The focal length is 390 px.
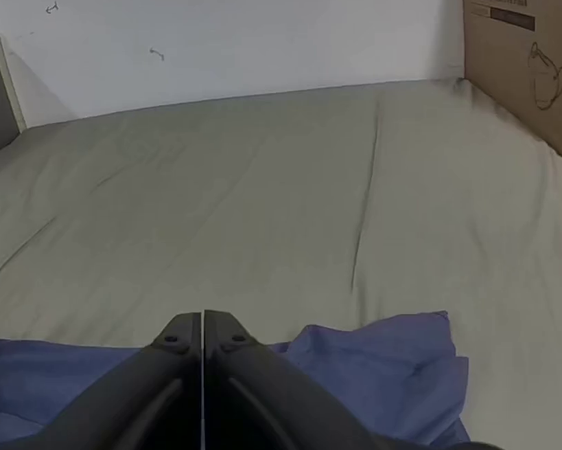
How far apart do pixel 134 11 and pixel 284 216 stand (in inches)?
34.06

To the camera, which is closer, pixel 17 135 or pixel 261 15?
pixel 261 15

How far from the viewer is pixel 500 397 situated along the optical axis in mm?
290

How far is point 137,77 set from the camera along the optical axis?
109.6cm

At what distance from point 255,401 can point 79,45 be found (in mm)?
1291

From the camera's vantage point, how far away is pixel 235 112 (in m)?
0.97

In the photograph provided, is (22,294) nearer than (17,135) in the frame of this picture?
Yes

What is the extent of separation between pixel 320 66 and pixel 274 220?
0.71m

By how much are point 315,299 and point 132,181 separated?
44.6 centimetres

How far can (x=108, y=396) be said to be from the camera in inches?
2.73

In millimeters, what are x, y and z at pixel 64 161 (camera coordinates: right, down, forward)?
(-514, -140, 822)

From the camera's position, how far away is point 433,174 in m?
0.60

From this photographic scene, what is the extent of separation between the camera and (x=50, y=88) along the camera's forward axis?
1.11 metres

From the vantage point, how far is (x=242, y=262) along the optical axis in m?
0.47

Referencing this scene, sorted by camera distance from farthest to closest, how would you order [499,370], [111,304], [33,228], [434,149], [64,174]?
[64,174] > [434,149] > [33,228] > [111,304] > [499,370]

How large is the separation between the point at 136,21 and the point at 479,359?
45.73 inches

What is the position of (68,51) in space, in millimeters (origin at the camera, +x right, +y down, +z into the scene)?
(-680, -556, 1041)

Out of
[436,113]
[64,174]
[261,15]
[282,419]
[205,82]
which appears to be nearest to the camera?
[282,419]

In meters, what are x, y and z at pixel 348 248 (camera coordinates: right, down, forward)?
(0.083, 0.030, 0.477)

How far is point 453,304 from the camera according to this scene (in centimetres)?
38.4

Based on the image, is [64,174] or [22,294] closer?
[22,294]

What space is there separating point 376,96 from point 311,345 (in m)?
0.79

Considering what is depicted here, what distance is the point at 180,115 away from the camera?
3.317 feet
